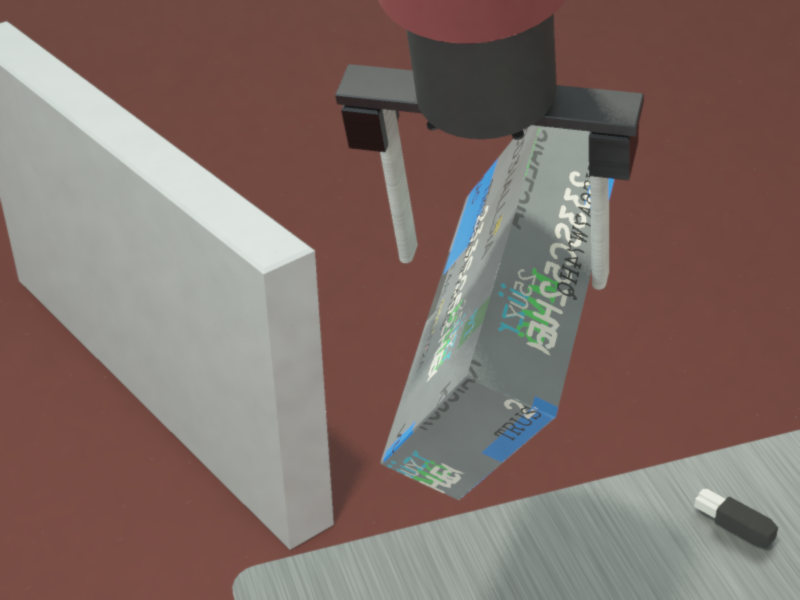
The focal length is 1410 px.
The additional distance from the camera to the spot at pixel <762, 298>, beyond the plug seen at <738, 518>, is one hundred thirty-six centimetres.
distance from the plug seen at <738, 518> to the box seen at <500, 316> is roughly thirty-one centimetres
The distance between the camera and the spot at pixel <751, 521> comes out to eighty-two centimetres.
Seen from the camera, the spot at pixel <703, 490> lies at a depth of eighty-five centimetres.
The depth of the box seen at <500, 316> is fifty-nine centimetres.
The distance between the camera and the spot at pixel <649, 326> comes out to two hundred fourteen centimetres.
